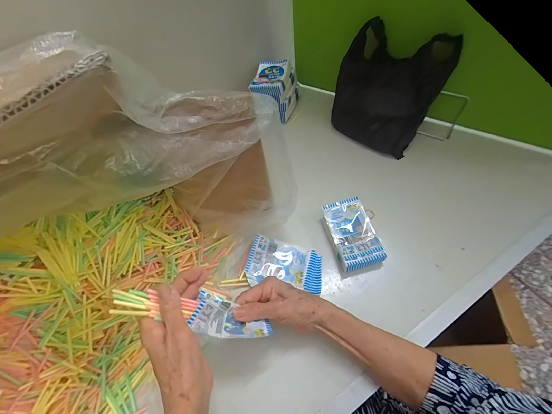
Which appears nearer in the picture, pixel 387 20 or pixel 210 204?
pixel 210 204

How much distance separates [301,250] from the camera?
0.463 m

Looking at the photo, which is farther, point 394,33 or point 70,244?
point 394,33

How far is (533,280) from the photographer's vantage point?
104.4 centimetres

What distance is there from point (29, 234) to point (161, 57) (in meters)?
0.508

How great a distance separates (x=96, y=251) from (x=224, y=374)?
276 millimetres

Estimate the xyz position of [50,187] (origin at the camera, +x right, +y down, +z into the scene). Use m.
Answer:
(-0.193, -0.017, 0.232)

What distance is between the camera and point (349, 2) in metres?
0.541

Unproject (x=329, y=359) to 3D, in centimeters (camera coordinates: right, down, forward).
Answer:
(7.3, 21.0, 37.2)

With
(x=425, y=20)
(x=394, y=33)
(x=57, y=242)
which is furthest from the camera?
(x=394, y=33)

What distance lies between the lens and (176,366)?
25.1 centimetres

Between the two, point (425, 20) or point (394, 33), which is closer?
point (425, 20)

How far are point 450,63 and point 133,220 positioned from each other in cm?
60.8

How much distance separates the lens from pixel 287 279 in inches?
17.18

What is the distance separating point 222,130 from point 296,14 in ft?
1.712

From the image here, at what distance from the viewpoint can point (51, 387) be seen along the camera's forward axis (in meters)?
0.356

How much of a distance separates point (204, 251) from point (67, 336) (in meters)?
0.216

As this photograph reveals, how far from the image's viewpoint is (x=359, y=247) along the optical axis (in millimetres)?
436

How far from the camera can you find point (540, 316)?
3.146 feet

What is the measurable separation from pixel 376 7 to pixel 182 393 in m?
0.663

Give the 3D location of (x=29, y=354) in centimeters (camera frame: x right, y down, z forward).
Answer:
(-33.1, 19.8, 36.4)

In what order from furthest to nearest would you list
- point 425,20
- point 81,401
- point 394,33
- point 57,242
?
point 394,33 > point 425,20 > point 57,242 > point 81,401

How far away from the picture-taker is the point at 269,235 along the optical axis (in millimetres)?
470
